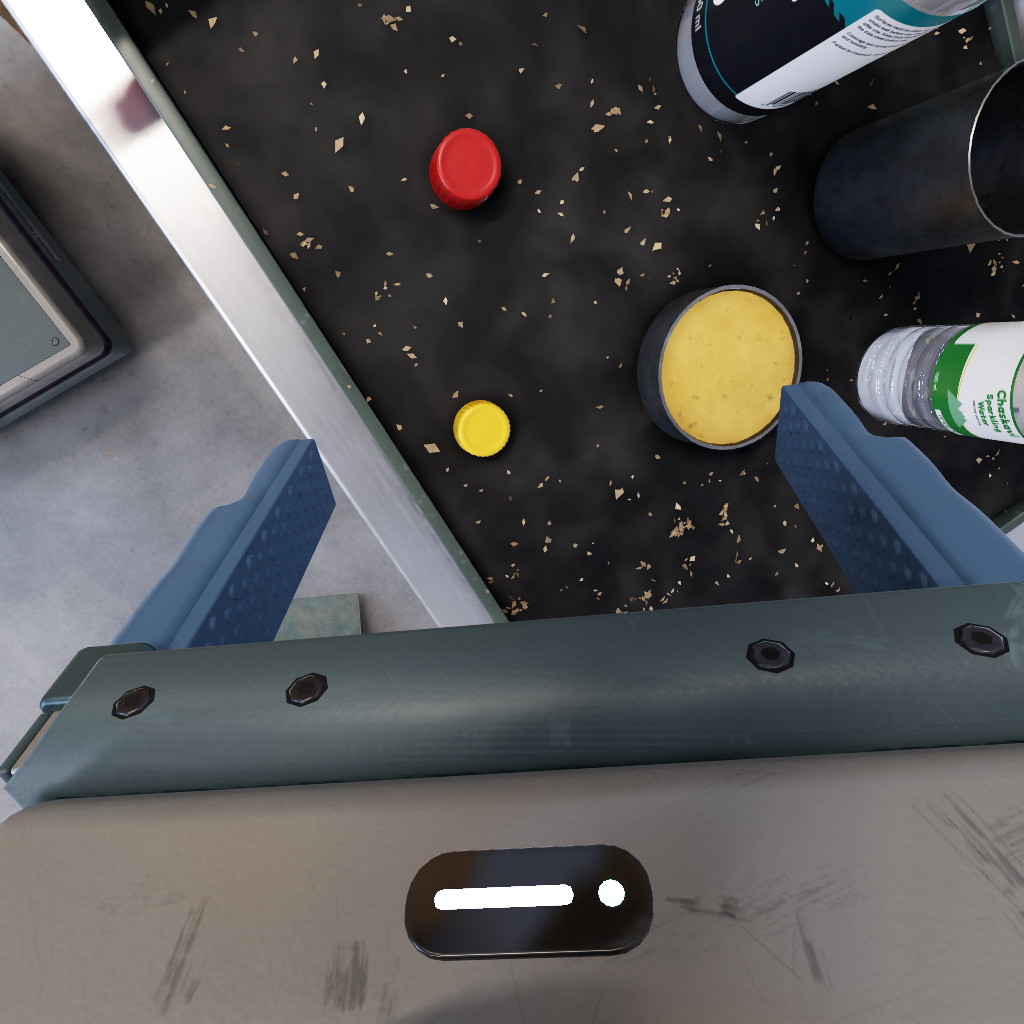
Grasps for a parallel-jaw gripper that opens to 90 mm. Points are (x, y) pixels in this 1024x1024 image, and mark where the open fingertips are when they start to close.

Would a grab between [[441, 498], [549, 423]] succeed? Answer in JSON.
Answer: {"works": false, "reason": "slips"}

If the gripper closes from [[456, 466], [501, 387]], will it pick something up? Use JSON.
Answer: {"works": true}

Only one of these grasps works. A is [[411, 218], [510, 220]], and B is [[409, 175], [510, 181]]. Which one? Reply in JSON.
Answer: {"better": "B", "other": "slips"}

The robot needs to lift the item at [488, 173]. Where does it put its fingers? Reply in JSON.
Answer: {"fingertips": [[419, 132], [502, 212]]}

